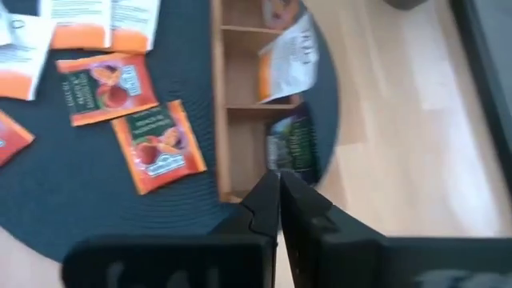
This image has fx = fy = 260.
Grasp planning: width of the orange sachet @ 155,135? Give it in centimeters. About 6.7 cm across.
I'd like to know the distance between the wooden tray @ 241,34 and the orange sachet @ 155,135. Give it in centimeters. The distance is about 13.1 cm.
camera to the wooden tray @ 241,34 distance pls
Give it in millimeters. Maybe 260 mm.
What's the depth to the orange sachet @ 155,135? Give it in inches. 10.0 in.
